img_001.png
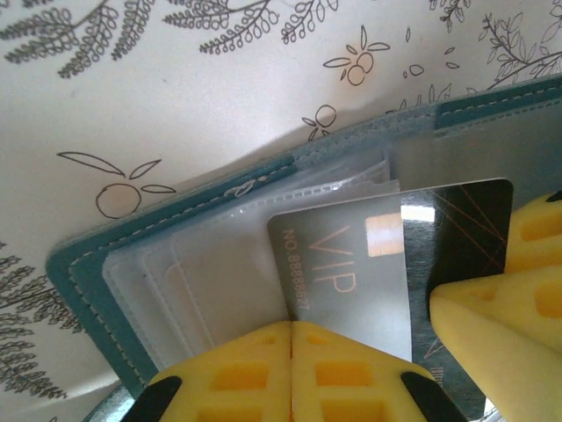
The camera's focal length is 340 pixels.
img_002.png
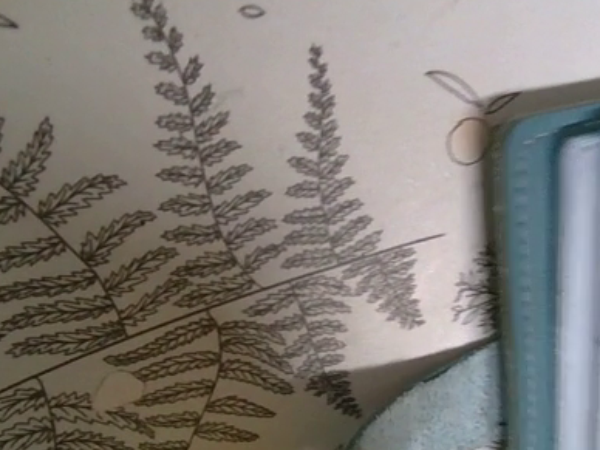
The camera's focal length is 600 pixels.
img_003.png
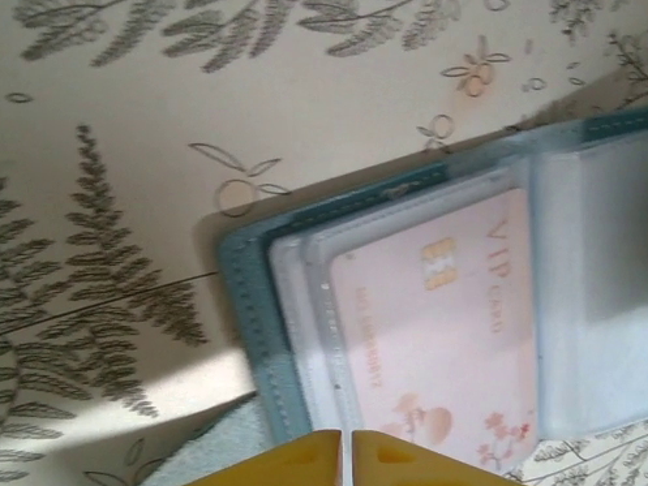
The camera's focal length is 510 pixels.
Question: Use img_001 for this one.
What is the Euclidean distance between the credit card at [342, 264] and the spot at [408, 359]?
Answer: 38 millimetres

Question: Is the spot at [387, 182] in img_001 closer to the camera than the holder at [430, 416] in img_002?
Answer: yes

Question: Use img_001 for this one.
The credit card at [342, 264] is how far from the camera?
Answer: 82 millimetres

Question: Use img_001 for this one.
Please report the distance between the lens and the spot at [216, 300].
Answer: 82 millimetres

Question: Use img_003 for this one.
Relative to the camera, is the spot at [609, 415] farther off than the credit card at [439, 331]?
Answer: yes

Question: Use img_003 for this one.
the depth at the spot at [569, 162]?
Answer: 127 millimetres

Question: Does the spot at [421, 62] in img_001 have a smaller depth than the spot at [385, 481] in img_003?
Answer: no

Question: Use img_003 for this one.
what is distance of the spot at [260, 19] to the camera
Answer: 99 millimetres

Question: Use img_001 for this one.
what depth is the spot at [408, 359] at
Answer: 96 millimetres

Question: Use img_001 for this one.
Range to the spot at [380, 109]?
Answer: 93 millimetres

